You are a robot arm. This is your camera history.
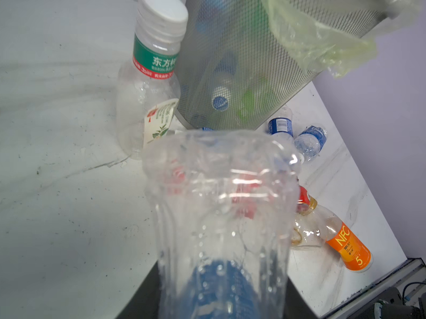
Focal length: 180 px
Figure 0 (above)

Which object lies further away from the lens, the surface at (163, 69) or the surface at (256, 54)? surface at (256, 54)
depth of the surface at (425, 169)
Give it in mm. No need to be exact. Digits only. 504
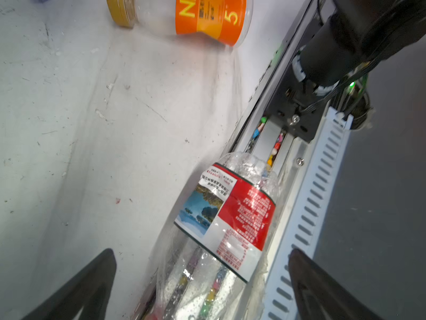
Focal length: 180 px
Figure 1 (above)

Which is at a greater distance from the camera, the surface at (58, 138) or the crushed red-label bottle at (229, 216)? surface at (58, 138)
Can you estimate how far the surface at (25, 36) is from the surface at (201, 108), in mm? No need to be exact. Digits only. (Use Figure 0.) 306
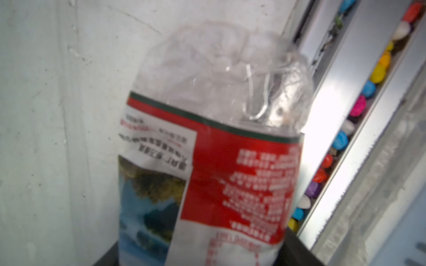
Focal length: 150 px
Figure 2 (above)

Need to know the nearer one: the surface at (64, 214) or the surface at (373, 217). surface at (373, 217)
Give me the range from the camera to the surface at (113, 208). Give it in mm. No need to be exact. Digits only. 116
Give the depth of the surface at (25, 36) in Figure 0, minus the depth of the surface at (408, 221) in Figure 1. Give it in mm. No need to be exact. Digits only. 49
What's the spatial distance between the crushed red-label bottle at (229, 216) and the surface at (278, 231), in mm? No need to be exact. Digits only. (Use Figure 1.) 89
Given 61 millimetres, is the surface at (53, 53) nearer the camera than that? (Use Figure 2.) No.
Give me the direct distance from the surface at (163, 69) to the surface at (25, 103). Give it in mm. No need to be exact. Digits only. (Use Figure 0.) 231
